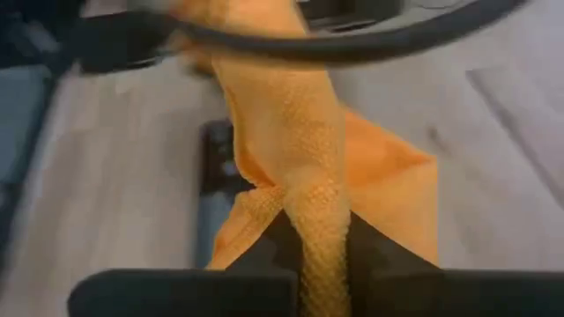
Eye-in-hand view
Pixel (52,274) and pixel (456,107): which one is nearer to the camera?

Pixel (52,274)

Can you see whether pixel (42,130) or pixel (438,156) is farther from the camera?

Pixel (42,130)

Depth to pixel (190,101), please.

9.3 inches

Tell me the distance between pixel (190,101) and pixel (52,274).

5.9 inches

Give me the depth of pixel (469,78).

8.9 inches

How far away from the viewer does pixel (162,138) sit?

8.7 inches

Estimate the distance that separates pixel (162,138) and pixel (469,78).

9.6 inches

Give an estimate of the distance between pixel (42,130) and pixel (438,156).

12.1 inches

